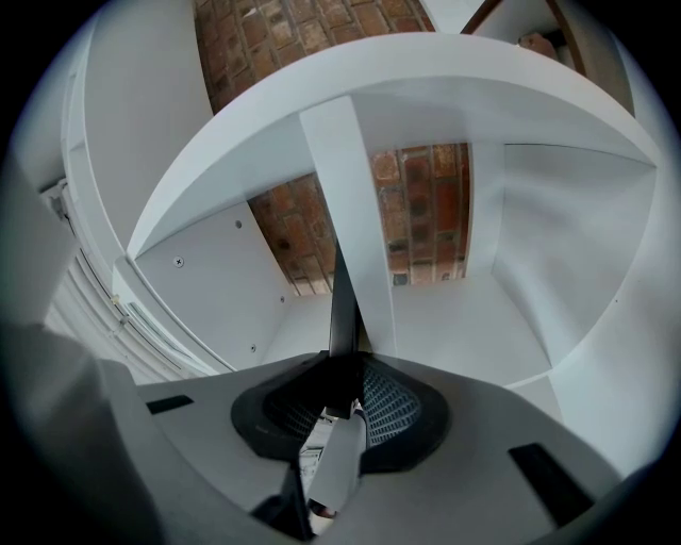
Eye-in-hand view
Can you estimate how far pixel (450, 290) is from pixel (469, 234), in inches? 4.4 in or so.
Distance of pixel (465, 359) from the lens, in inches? Roughly 6.7 in from the viewpoint.
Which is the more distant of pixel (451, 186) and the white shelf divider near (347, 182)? The farther one is pixel (451, 186).
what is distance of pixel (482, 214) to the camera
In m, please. Somewhere near 0.218 m.
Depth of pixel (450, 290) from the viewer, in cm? Its depth is about 27.8 cm.
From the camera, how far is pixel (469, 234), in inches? It's roughly 9.8 in from the lens.
